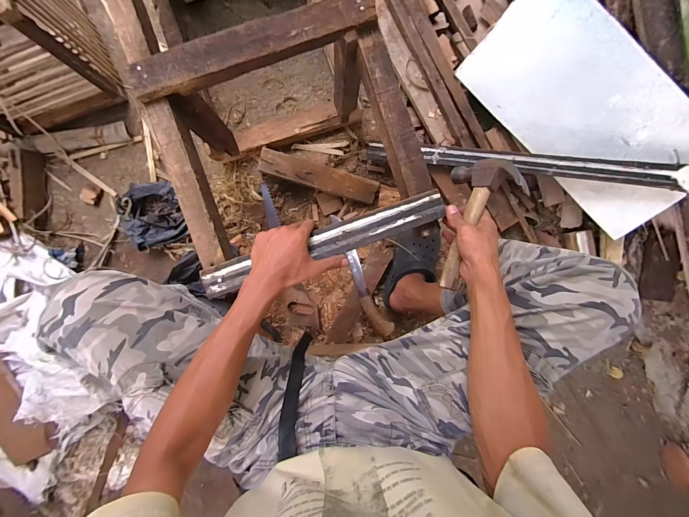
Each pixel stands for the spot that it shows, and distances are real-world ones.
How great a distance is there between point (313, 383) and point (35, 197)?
916 mm

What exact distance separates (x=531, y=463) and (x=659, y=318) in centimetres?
93.4

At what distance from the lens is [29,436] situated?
824 mm

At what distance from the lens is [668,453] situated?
91.8 centimetres

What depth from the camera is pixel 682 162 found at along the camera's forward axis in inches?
26.18

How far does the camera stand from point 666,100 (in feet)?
2.15

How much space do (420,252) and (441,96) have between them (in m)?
0.41

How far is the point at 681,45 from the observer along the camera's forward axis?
640 mm

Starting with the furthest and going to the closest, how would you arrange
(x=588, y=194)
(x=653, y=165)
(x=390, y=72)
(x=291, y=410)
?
(x=588, y=194)
(x=653, y=165)
(x=390, y=72)
(x=291, y=410)

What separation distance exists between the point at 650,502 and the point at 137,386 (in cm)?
148.6

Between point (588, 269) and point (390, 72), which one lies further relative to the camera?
point (390, 72)

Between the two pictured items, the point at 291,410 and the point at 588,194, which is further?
the point at 588,194

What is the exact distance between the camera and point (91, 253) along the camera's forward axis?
84.5 cm

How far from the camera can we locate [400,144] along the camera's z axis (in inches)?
19.72

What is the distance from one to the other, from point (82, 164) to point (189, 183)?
23.25 inches

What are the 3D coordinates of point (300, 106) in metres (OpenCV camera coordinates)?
(-0.124, -0.423, 0.831)

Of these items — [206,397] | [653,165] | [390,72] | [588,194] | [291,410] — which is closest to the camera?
[206,397]

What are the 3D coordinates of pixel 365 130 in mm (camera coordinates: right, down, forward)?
(59, -356, 829)

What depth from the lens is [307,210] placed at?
0.87 m

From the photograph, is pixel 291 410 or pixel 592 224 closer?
pixel 291 410

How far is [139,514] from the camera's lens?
0.27m

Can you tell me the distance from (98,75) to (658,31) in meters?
1.31

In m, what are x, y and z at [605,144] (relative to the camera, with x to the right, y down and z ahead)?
(0.634, -0.277, 0.724)
